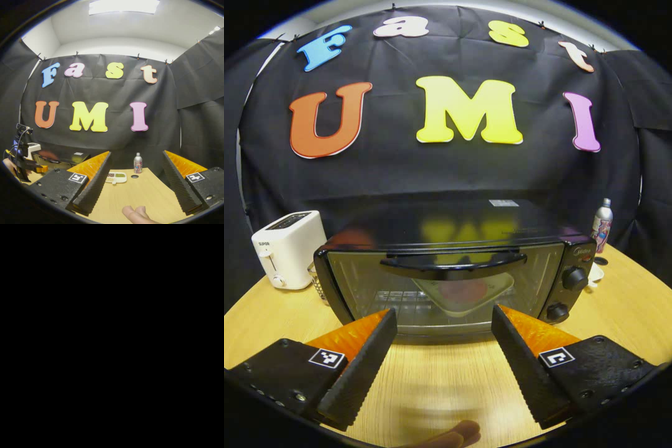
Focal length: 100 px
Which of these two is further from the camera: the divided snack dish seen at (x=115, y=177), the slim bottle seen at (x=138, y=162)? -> The slim bottle.
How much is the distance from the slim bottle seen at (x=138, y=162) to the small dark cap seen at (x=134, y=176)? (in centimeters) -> 12.5cm.
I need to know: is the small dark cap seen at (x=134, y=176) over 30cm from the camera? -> Yep.
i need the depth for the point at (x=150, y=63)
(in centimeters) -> 108.5cm.
